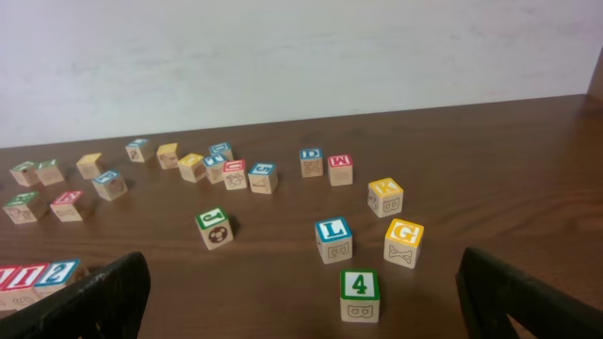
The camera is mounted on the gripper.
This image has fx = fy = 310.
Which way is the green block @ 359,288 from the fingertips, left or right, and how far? 1.9 inches to the right
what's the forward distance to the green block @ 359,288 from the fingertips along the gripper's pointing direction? 4.3 inches
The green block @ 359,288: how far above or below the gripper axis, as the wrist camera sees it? 4.6 inches down
